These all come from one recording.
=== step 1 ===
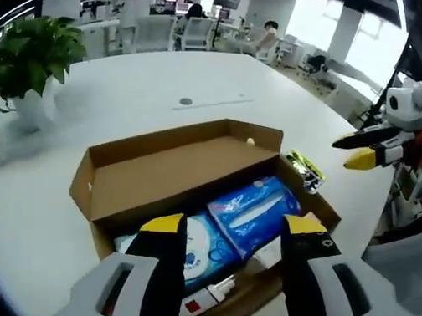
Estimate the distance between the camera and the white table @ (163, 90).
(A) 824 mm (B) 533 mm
B
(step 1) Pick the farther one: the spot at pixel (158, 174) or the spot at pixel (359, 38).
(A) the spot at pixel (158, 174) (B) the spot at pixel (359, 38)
B
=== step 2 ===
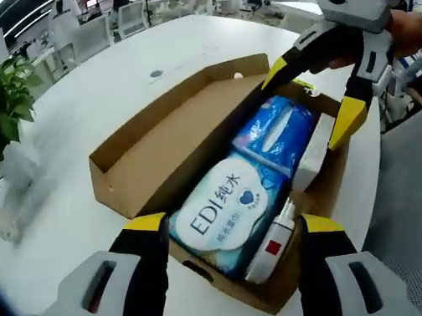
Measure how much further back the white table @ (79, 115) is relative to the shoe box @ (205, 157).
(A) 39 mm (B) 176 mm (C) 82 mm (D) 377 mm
B
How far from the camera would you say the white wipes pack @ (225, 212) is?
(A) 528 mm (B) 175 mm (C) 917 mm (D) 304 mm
B
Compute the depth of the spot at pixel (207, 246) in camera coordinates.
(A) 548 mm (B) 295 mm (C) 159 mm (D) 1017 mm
C
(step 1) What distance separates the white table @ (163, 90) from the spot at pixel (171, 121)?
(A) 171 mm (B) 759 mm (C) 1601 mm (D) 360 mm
A
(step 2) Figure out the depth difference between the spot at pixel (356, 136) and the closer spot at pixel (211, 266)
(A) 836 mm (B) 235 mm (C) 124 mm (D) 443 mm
C
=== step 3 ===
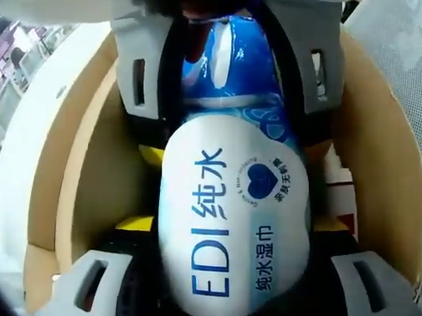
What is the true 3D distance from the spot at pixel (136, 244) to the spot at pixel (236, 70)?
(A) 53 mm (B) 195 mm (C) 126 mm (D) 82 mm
C
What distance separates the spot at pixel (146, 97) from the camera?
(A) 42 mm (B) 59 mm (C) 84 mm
C
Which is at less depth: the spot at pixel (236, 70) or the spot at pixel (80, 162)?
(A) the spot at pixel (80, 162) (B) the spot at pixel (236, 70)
A
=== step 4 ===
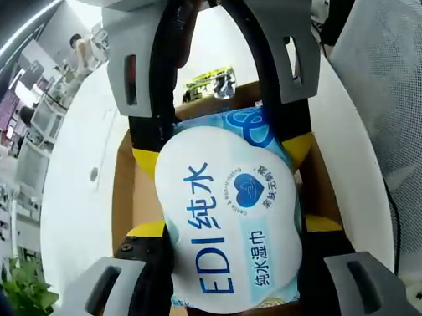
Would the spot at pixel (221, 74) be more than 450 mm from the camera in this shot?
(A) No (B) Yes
A
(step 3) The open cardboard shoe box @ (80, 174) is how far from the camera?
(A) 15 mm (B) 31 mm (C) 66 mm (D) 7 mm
C
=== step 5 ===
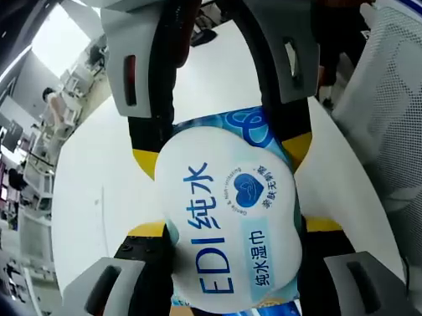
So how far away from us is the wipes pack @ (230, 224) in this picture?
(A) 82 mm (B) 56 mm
A
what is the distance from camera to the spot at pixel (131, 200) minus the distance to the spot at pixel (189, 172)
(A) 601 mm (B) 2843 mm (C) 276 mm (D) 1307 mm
C
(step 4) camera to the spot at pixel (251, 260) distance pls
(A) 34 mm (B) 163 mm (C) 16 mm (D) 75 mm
D
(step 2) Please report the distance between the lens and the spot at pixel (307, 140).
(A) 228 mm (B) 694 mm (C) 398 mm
A
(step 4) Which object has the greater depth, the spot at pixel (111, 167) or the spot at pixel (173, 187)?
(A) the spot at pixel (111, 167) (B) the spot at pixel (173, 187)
A
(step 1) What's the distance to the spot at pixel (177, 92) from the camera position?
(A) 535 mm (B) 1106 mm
A
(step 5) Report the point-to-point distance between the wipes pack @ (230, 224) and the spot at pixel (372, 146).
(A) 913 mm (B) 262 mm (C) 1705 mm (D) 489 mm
B
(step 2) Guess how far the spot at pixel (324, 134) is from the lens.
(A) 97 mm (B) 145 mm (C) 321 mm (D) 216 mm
D
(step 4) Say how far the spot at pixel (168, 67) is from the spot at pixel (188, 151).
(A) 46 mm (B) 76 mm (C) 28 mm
A
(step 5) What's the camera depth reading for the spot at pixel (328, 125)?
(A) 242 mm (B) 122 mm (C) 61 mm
A
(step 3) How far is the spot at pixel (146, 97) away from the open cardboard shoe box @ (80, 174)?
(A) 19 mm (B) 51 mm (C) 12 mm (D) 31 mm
B
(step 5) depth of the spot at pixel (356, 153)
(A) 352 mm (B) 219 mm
B
